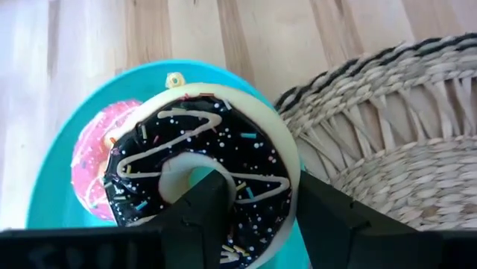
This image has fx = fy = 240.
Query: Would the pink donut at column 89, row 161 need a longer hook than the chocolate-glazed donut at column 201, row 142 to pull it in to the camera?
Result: yes
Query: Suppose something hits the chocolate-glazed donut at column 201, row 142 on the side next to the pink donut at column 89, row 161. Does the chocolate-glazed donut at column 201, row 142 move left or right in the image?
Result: right
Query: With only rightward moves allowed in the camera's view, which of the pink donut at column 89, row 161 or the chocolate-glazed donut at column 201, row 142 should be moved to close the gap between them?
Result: the pink donut
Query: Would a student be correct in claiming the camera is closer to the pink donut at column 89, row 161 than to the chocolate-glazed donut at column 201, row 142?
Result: no
